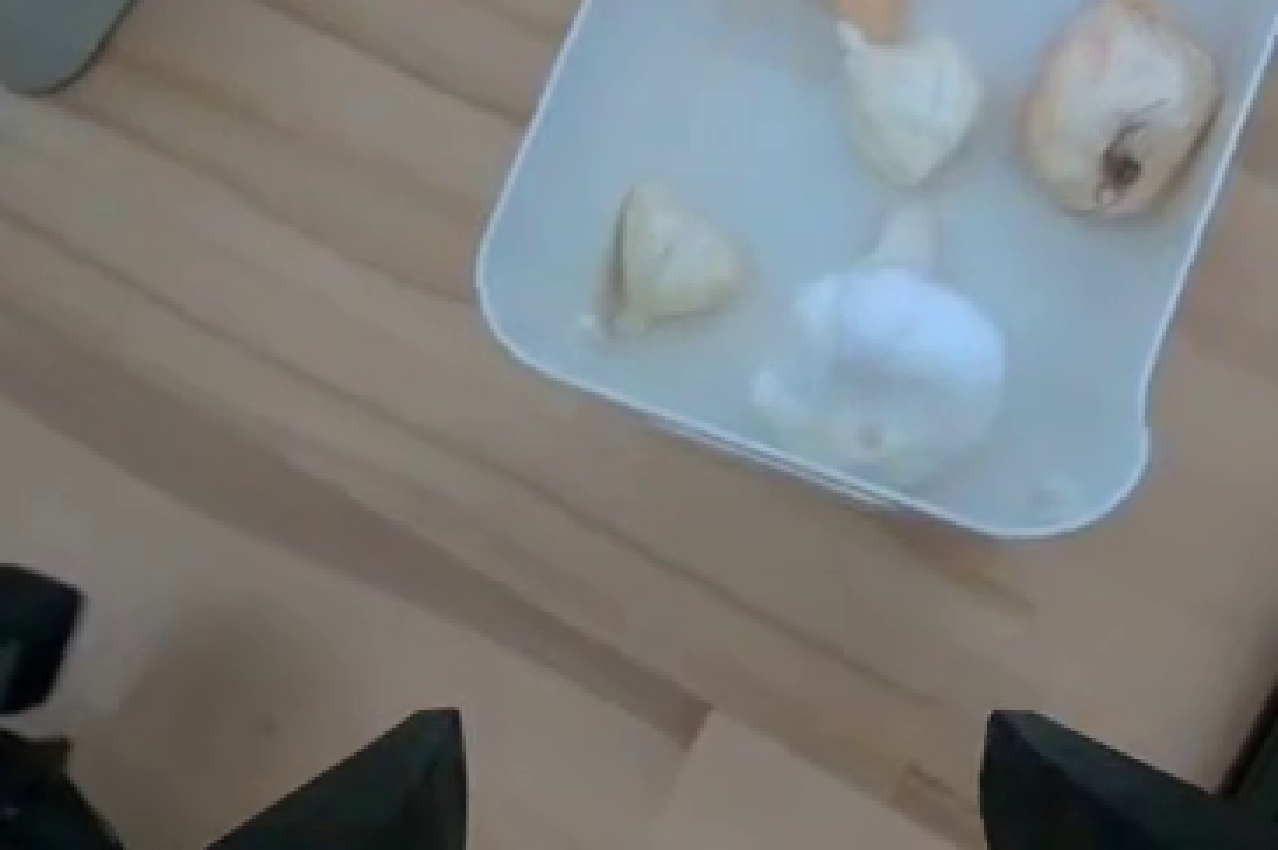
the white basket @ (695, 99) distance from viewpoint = 30.5 centimetres.
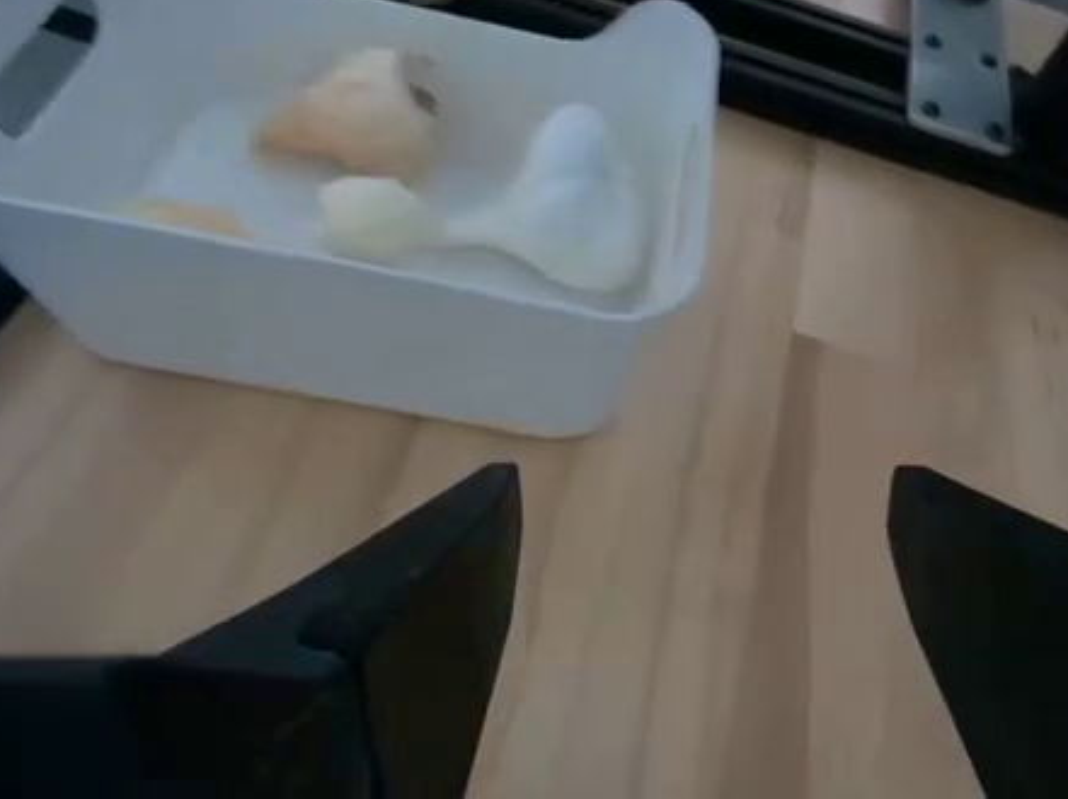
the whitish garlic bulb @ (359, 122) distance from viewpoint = 26.6 centimetres.
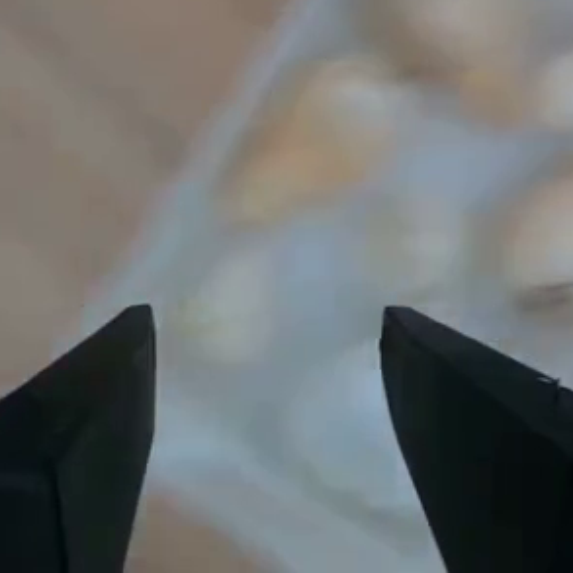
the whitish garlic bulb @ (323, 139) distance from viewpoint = 23.6 centimetres.
